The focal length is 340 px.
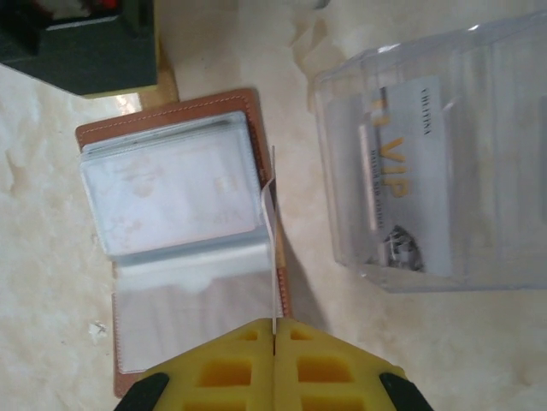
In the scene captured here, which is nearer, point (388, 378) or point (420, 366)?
point (388, 378)

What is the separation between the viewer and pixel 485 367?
0.201 meters

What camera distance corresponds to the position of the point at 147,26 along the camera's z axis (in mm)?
110

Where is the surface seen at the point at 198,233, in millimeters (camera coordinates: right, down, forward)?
(-41, 13, 183)

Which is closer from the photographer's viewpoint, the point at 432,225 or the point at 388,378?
the point at 388,378

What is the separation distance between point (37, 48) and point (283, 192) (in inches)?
5.02

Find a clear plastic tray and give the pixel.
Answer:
(479, 103)

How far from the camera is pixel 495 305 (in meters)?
0.193

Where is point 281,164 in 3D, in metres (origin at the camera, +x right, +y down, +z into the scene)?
(0.004, -0.025, 0.188)

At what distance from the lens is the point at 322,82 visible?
177 mm

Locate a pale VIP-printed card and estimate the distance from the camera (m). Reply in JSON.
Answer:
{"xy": [410, 171], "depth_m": 0.147}

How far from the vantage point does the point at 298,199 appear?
0.626 feet

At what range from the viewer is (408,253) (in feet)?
0.519

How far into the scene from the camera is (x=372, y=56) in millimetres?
172

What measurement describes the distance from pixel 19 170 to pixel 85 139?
0.170 ft

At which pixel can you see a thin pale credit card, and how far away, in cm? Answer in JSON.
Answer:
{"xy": [271, 214], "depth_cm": 18.8}

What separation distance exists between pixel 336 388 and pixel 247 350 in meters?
0.021

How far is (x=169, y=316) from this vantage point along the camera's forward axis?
0.616 ft

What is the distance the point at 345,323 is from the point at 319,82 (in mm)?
140

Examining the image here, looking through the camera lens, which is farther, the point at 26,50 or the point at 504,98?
the point at 504,98
